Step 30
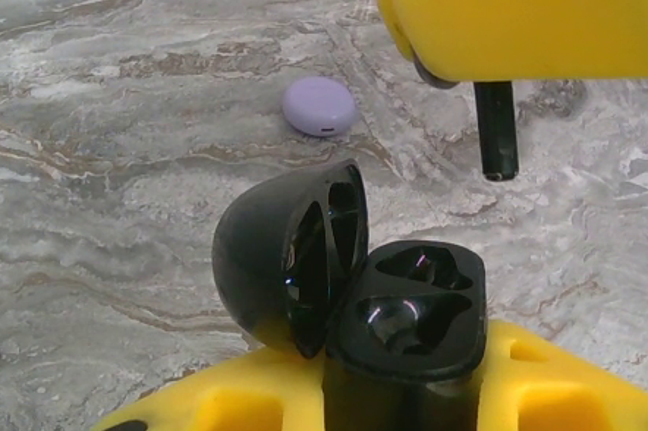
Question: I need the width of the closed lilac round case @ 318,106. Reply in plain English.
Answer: Something like 5.0 cm.

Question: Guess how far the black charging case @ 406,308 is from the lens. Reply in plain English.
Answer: I'd say 7.9 cm.

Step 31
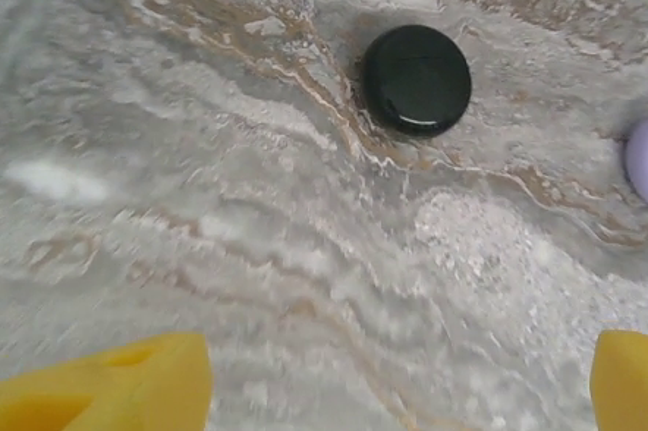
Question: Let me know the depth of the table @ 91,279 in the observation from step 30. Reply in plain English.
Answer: About 27.2 cm from the camera.

